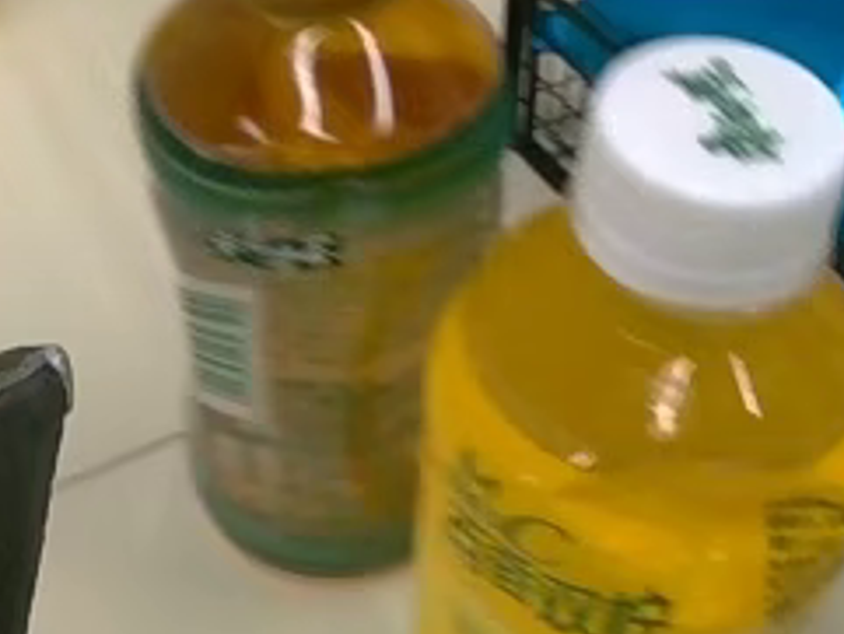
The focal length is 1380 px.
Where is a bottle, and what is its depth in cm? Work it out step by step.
Position in the image: (667, 397)
Edges: (431, 361), (843, 555)
Size in the image = sqrt((843 - 431)^2 + (555 - 361)^2) = 455 px
Physical size: about 5.8 cm
Depth = focal length * physical size / size in the image = 1380 * 5.8 / 455 = 17.6 cm
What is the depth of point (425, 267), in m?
0.23
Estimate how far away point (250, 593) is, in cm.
28.4
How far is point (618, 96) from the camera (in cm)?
15.7
